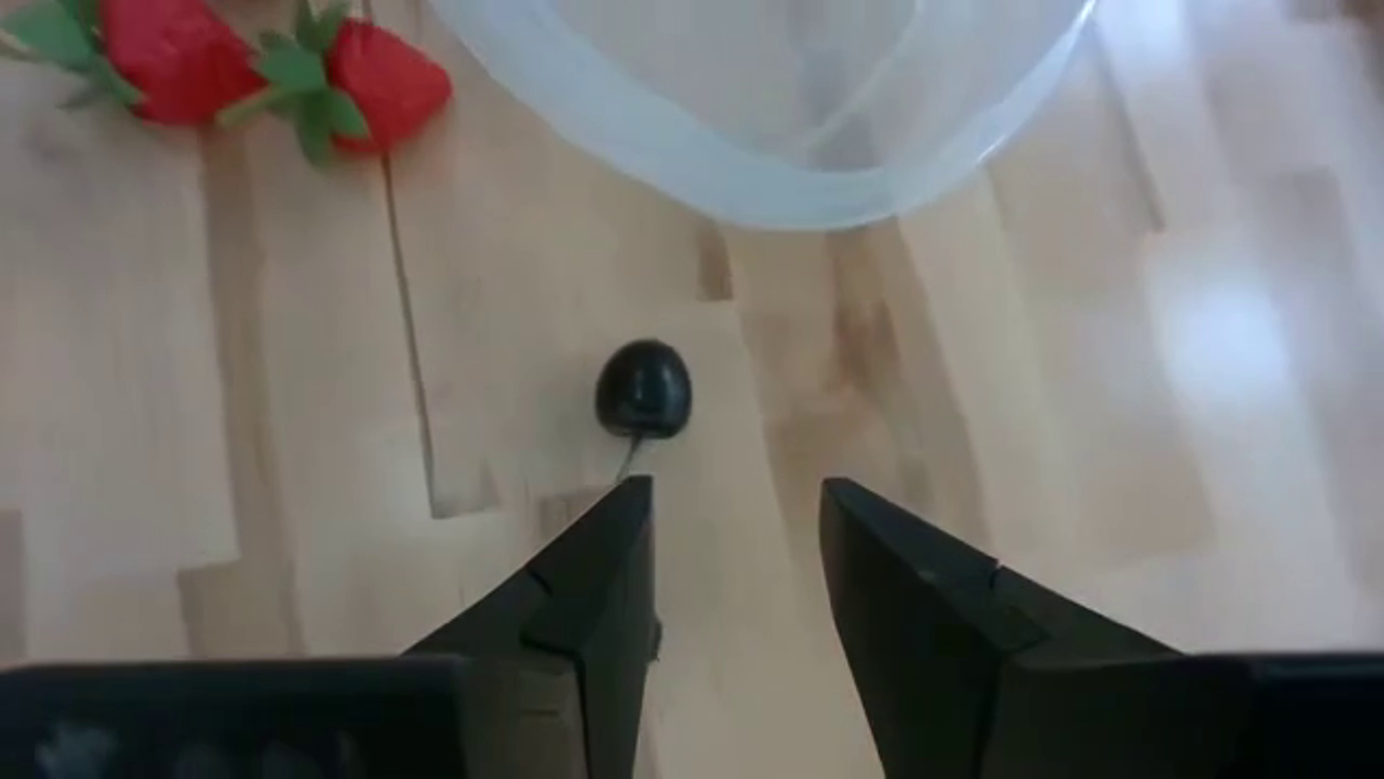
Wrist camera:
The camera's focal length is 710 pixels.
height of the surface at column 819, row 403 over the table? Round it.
0 cm

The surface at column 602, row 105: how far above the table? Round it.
4 cm

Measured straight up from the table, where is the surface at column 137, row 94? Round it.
2 cm

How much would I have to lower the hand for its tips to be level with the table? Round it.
8 cm

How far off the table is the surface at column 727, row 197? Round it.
4 cm

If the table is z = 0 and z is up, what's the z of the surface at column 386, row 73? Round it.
3 cm

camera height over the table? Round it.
18 cm

